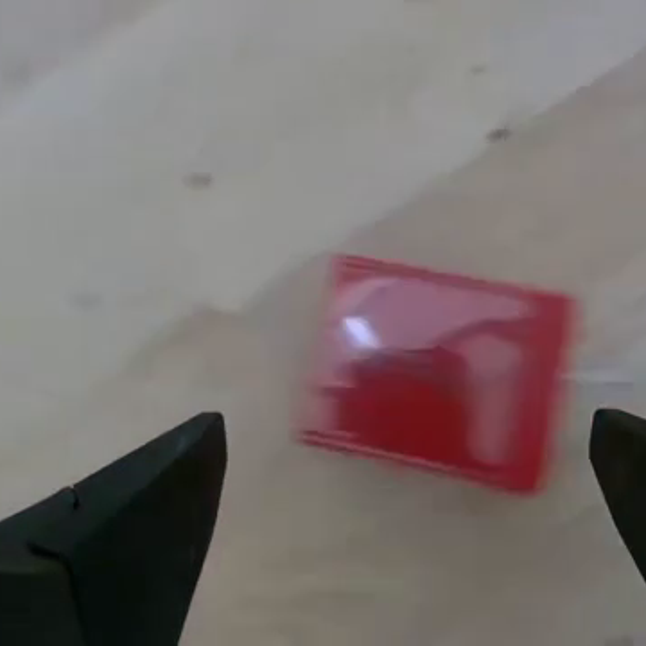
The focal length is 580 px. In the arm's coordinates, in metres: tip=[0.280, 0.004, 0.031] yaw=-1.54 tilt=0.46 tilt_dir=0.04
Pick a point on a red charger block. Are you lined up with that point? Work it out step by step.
Red charger block: at (440, 359)
Going straight down, the gripper lands at: (390, 419)
Gap right in the image ≈ 0.015 m
Gap up in the image ≈ 0.017 m
Image right, in the arm's axes = (cos(yaw), sin(yaw)) = (cos(-1.54), sin(-1.54)) = (0.031, -1.000)
Image up, in the arm's axes = (-sin(yaw), cos(yaw)) = (1.000, 0.031)
Move = gap right * image right + gap up * image up = 0.015 * (0.031, -1.000) + 0.017 * (1.000, 0.031) = (0.017, -0.014) m
Target = tip + move = (0.280, 0.004) + (0.017, -0.014) = (0.297, -0.010) m
Length of the move = sqrt(0.017^2 + (-0.014)^2) = 0.022 m
Lined up (within 0.02 m)? 0.022 >= 0.02, so no
